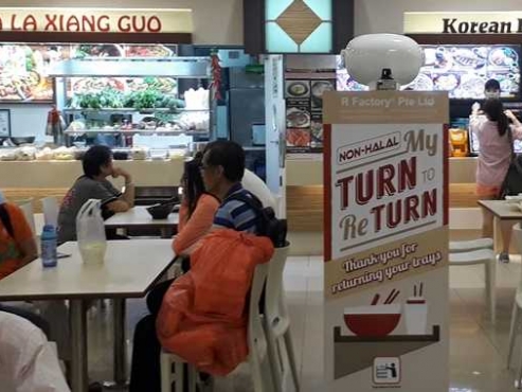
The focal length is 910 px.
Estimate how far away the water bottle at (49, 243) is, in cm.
433.6
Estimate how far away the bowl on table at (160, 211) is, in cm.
606.2
